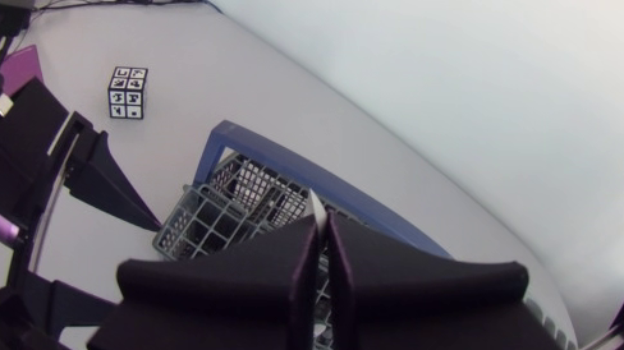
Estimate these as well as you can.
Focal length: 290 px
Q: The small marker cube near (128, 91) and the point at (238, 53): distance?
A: 33.3 cm
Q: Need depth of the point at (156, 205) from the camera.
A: 34.5 cm
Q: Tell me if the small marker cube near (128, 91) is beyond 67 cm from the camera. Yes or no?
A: no
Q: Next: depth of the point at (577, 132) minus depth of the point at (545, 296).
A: -8.9 cm
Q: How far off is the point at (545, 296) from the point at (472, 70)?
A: 60.2 cm
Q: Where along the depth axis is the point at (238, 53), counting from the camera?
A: 63.0 cm
